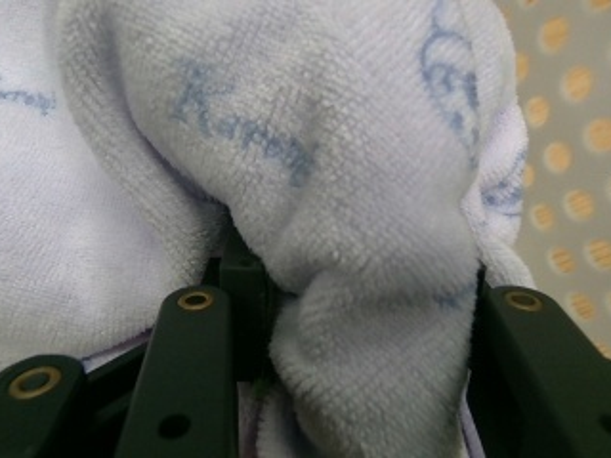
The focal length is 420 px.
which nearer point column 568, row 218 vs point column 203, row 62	Point column 203, row 62
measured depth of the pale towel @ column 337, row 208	7 centimetres
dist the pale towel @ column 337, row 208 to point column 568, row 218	9 centimetres
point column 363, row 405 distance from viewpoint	7 centimetres
